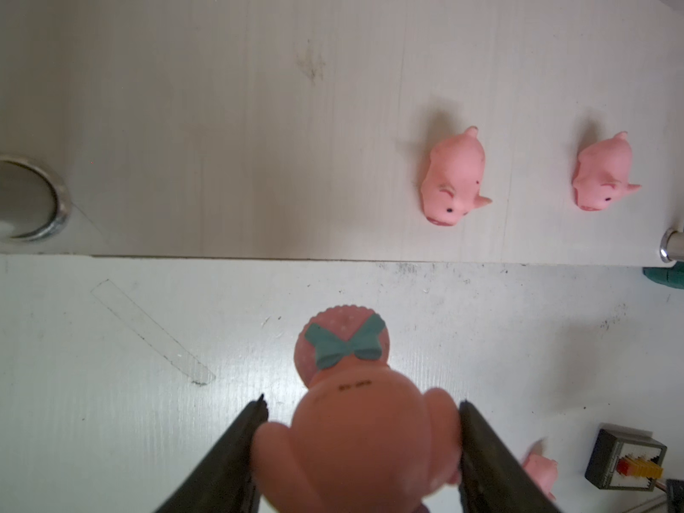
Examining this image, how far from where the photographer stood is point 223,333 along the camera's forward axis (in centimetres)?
20.6

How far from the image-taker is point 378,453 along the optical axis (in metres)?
0.067

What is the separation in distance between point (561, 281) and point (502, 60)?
24.2cm

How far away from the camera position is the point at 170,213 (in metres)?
0.131

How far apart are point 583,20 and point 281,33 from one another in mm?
211

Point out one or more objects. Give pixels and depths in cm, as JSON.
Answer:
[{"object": "piglet", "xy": [360, 443], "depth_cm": 6.8}]

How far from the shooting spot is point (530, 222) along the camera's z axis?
0.196 m

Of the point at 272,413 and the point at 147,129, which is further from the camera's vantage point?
the point at 272,413

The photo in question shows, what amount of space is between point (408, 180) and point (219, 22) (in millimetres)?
112

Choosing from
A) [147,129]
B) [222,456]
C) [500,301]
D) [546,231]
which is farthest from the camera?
[500,301]

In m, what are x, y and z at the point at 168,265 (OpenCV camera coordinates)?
(-0.110, 0.005, 0.192)

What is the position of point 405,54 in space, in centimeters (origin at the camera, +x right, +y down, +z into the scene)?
(3.5, -10.3, 15.3)

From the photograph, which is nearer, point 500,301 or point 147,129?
point 147,129

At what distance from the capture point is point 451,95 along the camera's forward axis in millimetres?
164

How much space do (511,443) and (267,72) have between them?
39.8 centimetres

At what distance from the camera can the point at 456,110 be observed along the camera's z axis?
16.7cm

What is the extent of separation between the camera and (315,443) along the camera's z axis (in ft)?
0.227

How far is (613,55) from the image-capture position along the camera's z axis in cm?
20.0
